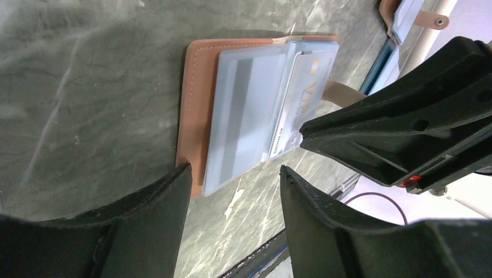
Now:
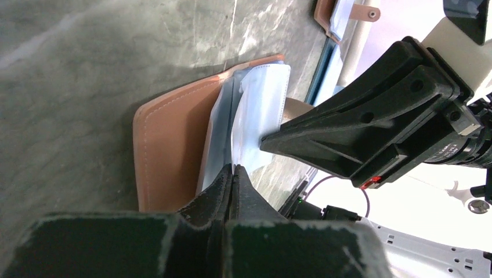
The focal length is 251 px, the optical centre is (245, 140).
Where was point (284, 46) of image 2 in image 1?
[346, 28]
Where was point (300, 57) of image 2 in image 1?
[358, 48]
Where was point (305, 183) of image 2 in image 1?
[340, 192]
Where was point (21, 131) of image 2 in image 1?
[154, 13]
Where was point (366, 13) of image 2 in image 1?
[433, 21]
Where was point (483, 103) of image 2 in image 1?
out of view
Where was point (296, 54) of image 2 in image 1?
[355, 42]
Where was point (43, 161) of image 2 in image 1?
[159, 45]
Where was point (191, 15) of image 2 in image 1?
out of view
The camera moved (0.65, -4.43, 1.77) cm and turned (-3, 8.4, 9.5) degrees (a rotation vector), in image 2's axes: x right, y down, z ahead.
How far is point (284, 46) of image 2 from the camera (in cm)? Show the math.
Match in image 1: (346, 28)
Lens distortion: small
Without the rotation = (346, 28) rotated by (3, -8.4, -9.5) degrees = (287, 5)
Disparity in y = 5 - 46 = -41 px
Pixels from centre = 5 - 140 = -135 px
Depth = (focal length · move down - pixels from centre · move ahead) / disparity = (251 · (-4.43) - (-135) · 1.77) / (-41) = (-1111.93 - (-238.95)) / (-41) = -872.98 / (-41) = 21.3 cm
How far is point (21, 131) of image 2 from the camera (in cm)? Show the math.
Match in image 1: (154, 13)
Lens distortion: small
Without the rotation = (154, 13) rotated by (3, -8.4, -9.5) degrees = (83, 8)
Disparity in y = 8 - 131 = -123 px
Pixels from centre = 8 - 140 = -132 px
Depth = (focal length · move down - pixels from centre · move ahead) / disparity = (251 · (-4.43) - (-132) · 1.77) / (-123) = (-1111.93 - (-233.64)) / (-123) = -878.29 / (-123) = 7.1 cm
